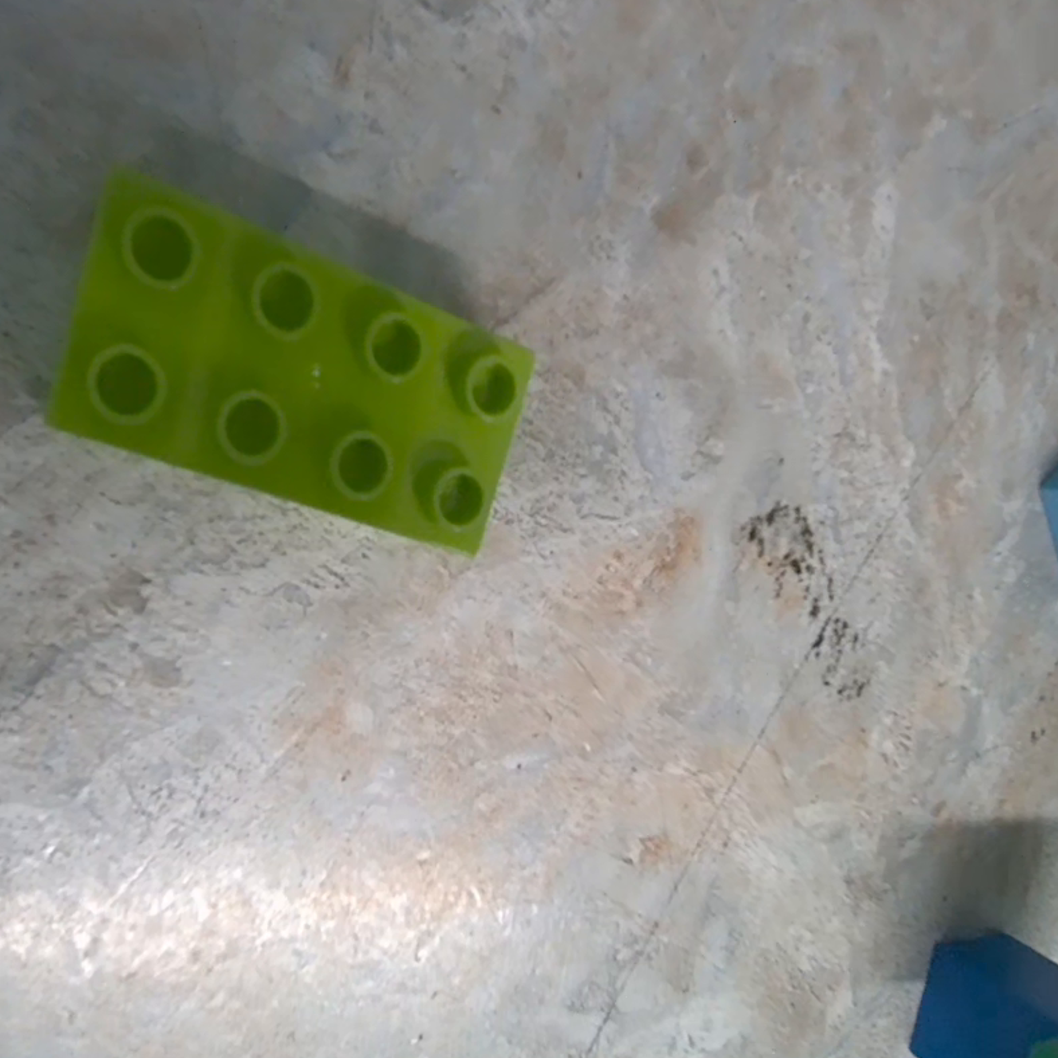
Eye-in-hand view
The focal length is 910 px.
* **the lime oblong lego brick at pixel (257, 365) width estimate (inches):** 1.2
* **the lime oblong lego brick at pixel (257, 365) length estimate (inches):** 2.5
